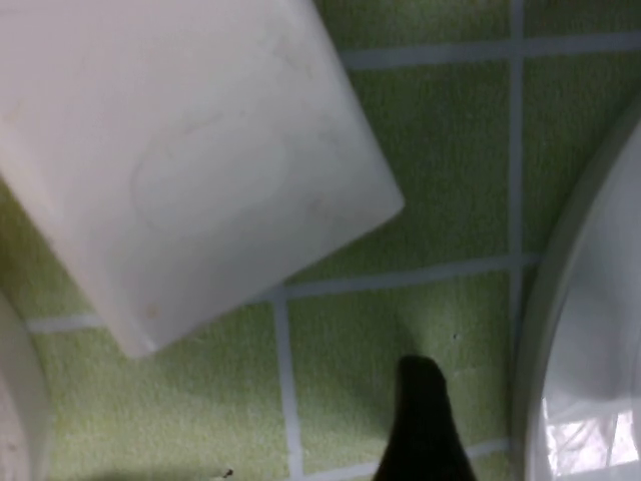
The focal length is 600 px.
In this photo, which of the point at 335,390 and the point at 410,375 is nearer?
the point at 410,375

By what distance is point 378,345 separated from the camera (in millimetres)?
126

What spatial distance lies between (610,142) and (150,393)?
0.106m

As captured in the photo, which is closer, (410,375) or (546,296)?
(410,375)

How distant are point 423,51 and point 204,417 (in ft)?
0.273

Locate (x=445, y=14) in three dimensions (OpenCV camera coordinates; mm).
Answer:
(24, -44, 115)

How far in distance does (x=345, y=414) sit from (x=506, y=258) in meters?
0.047

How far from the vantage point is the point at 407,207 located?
121mm

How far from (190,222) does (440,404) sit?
4.6cm

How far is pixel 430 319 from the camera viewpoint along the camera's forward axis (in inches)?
5.02

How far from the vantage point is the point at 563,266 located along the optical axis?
0.412 ft

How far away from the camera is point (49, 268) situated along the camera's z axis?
0.109 m

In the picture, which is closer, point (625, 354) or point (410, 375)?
point (410, 375)

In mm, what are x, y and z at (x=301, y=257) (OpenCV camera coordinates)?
(-2, 1, 96)

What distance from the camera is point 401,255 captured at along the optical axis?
12.3cm

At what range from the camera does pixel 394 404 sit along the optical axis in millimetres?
130

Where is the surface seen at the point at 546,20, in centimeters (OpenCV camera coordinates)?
(4.5, -4.5, 12.0)

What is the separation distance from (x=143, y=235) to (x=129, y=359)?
37 mm

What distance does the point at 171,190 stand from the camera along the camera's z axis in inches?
3.50

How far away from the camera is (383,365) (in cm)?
12.7

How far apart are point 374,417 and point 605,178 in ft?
0.225
